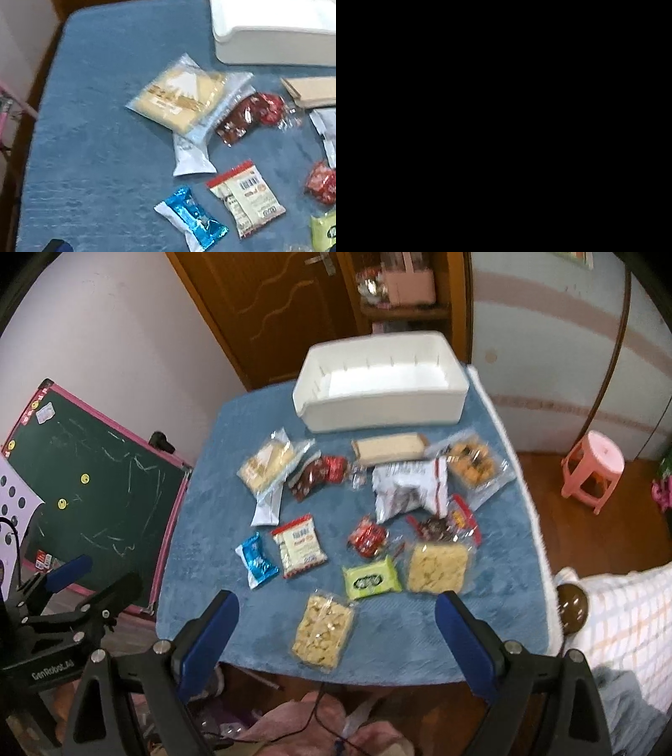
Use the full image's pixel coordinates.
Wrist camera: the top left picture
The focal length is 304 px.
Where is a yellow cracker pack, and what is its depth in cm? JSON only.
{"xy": [178, 97], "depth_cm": 40.2}
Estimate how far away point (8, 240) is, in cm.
102.3
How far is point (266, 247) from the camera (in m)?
0.35
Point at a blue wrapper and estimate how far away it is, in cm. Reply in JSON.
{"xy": [192, 220], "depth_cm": 34.6}
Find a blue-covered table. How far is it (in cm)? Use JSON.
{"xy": [101, 168], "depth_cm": 40.3}
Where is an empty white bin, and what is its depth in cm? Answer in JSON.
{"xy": [298, 21], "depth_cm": 55.5}
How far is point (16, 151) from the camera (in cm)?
111.8
